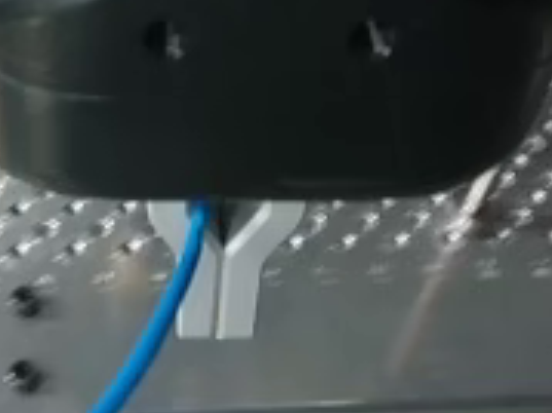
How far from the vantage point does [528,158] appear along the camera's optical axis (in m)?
0.400

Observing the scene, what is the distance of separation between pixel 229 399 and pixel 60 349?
0.189ft

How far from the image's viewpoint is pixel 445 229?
0.365m

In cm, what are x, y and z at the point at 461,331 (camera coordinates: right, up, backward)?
(6.3, -4.3, -33.2)

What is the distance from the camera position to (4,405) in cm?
27.9

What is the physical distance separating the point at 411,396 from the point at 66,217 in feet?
0.447

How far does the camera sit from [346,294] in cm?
33.5

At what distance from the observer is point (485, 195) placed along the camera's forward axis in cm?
36.0

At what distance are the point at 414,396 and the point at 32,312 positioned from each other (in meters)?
0.128

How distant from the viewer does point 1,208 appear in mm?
335

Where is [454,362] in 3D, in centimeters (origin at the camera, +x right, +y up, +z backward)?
(5.9, -5.2, -32.2)

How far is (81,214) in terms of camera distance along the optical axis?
0.339m

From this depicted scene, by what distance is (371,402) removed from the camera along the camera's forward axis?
30.5 centimetres

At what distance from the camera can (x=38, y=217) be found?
13.19 inches

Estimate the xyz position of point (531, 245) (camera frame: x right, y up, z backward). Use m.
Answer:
(0.094, -0.015, -0.366)
